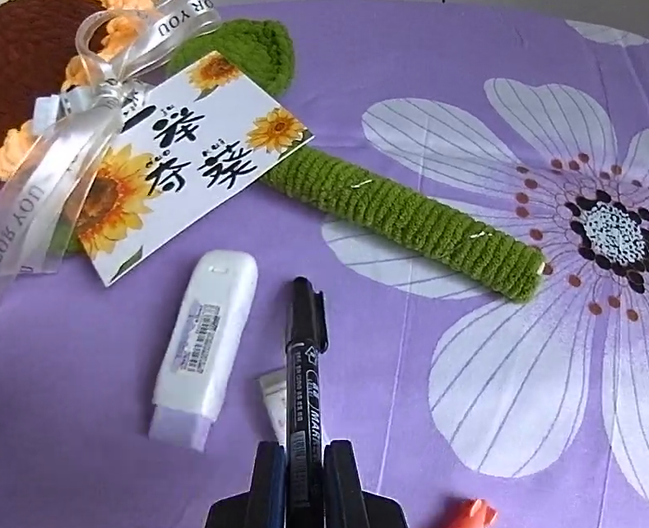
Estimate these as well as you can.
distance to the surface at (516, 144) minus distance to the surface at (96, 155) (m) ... 0.043
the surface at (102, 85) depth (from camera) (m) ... 0.229
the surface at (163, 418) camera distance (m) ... 0.168
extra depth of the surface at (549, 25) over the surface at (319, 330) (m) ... 0.149
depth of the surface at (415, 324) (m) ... 0.193
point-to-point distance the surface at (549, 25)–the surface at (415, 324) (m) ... 0.273
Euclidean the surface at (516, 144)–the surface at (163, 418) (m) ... 0.211
